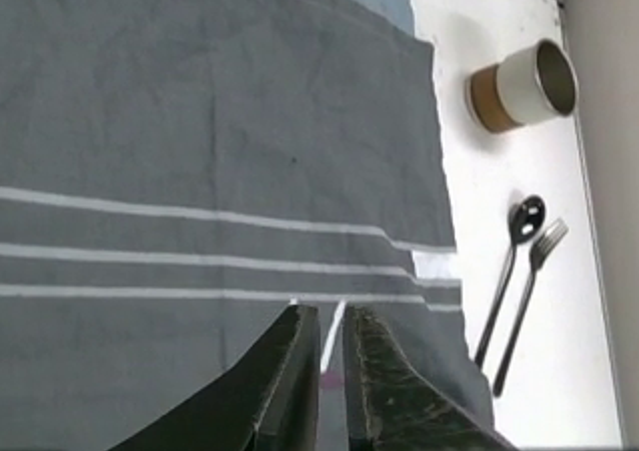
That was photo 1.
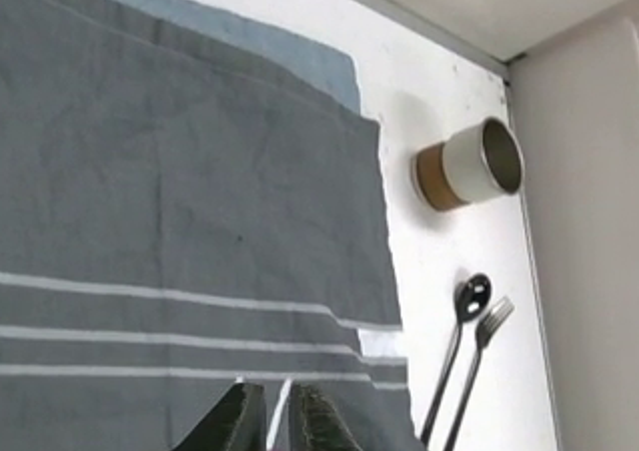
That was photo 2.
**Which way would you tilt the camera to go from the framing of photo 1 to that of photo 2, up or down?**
up

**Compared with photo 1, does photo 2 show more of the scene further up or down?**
up

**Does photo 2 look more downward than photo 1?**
no

